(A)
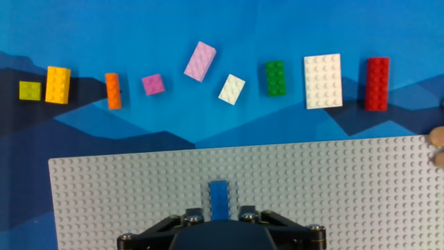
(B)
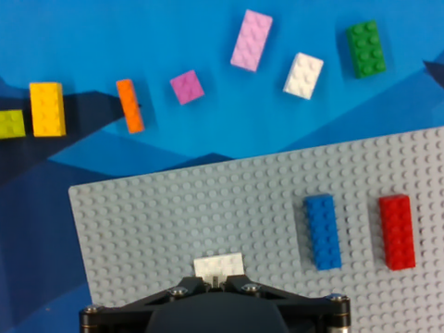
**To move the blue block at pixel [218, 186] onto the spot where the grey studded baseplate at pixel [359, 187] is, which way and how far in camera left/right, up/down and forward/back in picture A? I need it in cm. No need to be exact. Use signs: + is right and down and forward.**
[14, 0, 1]

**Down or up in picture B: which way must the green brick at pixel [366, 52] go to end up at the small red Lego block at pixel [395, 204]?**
down

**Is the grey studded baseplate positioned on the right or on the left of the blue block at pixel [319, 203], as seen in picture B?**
left

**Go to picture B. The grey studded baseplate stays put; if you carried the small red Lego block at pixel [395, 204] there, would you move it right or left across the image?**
left

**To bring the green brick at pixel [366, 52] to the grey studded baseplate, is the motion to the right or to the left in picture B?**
left

